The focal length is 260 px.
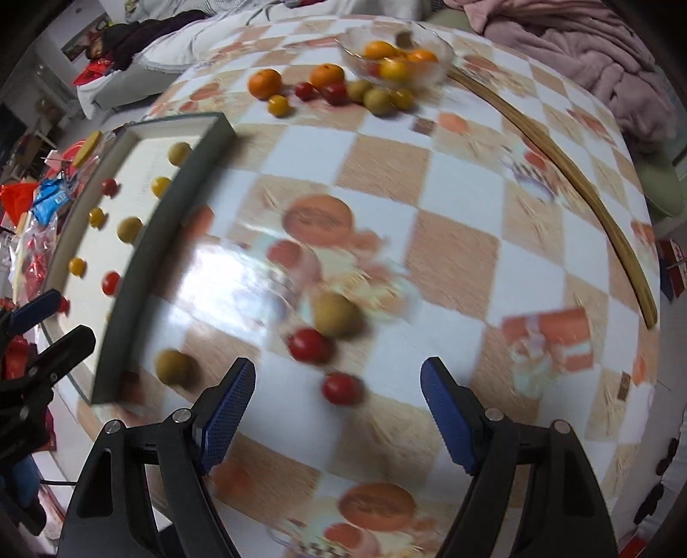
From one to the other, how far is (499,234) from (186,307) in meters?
0.240

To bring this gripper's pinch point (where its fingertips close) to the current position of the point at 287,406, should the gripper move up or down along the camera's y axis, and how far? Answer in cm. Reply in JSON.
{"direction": "down", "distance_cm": 3.5}

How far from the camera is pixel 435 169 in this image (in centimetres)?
18.1

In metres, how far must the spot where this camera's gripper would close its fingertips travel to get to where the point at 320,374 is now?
0.033

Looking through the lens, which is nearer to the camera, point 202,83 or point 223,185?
point 223,185

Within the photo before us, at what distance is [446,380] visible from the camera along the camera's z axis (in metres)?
0.093

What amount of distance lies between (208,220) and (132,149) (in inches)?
9.34

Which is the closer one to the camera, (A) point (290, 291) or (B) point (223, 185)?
(A) point (290, 291)

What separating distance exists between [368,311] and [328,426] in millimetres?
76

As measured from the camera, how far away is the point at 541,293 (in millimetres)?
150

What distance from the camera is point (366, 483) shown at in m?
0.136

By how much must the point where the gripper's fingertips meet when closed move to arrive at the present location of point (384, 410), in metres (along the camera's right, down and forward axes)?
(0.028, 0.035, 0.018)

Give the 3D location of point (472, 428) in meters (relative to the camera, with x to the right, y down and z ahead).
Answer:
(0.042, 0.042, 0.066)

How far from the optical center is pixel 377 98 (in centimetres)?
18.3

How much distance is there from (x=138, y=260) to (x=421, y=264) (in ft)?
0.691

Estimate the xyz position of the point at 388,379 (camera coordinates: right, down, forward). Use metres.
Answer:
(0.031, 0.052, 0.152)

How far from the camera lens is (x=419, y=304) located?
160 mm

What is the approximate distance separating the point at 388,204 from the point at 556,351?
16.6cm

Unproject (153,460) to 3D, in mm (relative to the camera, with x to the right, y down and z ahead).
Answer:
(-59, 54, 57)

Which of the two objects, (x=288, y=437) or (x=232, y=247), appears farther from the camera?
(x=232, y=247)

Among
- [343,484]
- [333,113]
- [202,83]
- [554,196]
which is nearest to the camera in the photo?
[343,484]

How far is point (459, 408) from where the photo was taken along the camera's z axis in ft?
0.250

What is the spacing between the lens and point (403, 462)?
0.137 m

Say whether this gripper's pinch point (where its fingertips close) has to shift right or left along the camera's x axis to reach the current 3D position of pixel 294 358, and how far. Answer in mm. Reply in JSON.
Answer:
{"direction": "left", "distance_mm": 26}

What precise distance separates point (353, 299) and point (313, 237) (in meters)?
0.051

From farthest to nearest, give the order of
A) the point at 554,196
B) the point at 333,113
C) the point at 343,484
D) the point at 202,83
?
the point at 202,83
the point at 333,113
the point at 554,196
the point at 343,484

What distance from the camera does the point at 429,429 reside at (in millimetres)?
141
